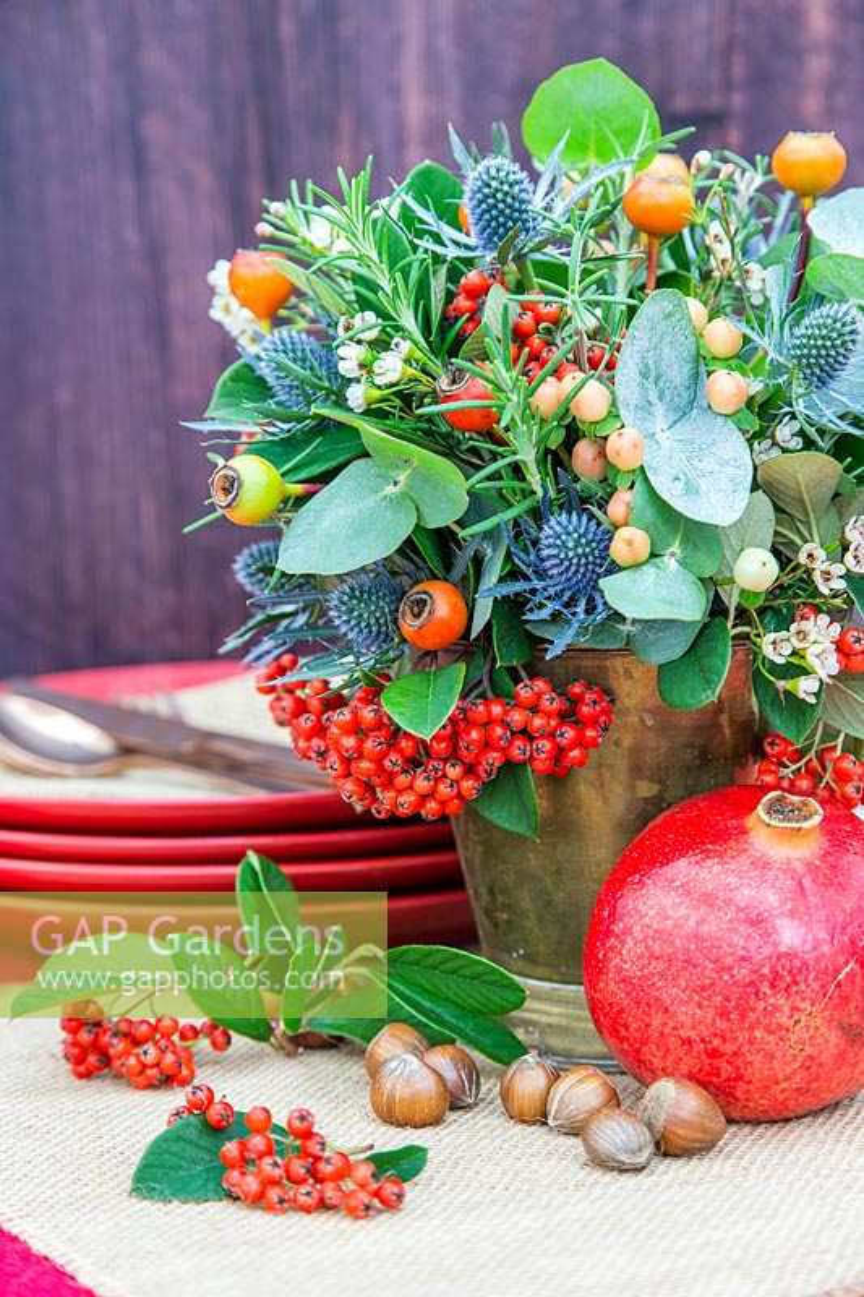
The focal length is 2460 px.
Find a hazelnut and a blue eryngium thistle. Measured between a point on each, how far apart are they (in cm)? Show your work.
Hazelnut: pixel (681, 1117), depth ≈ 63.1 cm
Blue eryngium thistle: pixel (561, 573), depth ≈ 64.7 cm
Offset across the image ≈ 14.4 cm
Depth offset = 64.7 − 63.1 = 1.6 cm
Distance = √(offset across the image² + depth offset²) = √(14.4² + 1.6²) = 14.5 cm
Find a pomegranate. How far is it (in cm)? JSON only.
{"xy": [738, 952], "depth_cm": 63.4}
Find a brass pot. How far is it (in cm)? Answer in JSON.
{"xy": [594, 830], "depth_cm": 69.8}
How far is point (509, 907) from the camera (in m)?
0.716
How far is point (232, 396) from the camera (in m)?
0.717
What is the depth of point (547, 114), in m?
0.717
